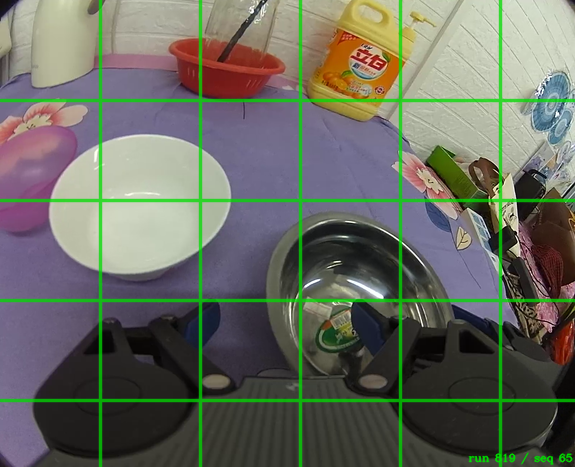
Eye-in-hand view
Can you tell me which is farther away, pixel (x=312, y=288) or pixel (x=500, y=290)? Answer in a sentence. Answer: Of pixel (x=312, y=288) and pixel (x=500, y=290), the one with the larger depth is pixel (x=500, y=290).
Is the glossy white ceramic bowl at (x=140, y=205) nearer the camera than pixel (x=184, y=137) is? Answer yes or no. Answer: yes
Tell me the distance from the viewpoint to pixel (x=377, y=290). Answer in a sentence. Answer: The camera sees pixel (x=377, y=290) at a depth of 19.1 centimeters.
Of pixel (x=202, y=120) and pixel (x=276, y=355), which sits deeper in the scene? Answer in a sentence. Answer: Seen from the camera, of pixel (x=202, y=120) and pixel (x=276, y=355) the further one is pixel (x=202, y=120).
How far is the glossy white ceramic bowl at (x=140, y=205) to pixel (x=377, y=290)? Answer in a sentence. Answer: The distance separating the glossy white ceramic bowl at (x=140, y=205) and pixel (x=377, y=290) is roughly 18.3 centimeters.
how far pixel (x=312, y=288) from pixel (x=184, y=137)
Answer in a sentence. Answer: A string stretched from pixel (x=312, y=288) to pixel (x=184, y=137) would measure 20.5 centimeters.
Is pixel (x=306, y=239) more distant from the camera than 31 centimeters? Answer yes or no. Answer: no
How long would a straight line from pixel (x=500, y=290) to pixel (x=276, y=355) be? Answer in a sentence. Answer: The 3D distance between pixel (x=500, y=290) and pixel (x=276, y=355) comes to 34.9 centimeters.
